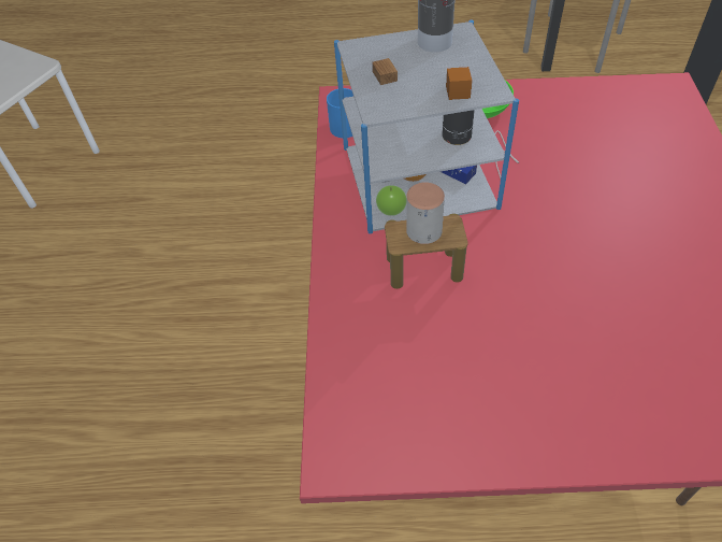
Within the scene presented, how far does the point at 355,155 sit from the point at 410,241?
417 millimetres

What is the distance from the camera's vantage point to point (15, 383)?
2.316m

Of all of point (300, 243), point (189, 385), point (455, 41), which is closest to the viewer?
point (455, 41)

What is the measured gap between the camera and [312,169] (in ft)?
9.542

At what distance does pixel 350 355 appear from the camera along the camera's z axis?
1322mm

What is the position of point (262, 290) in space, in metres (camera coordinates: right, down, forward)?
(-0.370, 0.075, 2.508)

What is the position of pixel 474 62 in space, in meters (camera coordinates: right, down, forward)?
(0.240, -0.441, 1.390)

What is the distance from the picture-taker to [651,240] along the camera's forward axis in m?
1.466

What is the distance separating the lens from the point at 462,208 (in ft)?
5.075

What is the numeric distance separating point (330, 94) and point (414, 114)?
46.5 cm

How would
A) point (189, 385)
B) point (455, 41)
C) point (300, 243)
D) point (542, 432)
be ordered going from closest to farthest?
point (542, 432), point (455, 41), point (189, 385), point (300, 243)

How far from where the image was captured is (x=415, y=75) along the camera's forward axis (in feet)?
4.497

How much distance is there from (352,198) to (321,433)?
0.605 metres

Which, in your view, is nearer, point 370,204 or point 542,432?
point 542,432

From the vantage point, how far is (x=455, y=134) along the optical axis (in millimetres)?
1431

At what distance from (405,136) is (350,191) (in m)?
0.208

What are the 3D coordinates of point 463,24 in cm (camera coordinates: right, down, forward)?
(23.2, -55.7, 148.2)

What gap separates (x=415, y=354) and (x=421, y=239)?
9.11 inches

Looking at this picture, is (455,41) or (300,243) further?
(300,243)

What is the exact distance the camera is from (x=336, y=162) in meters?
1.673

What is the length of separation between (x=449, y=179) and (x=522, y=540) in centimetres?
107.6

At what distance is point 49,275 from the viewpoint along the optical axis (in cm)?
260.7

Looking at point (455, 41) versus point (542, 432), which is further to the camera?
point (455, 41)
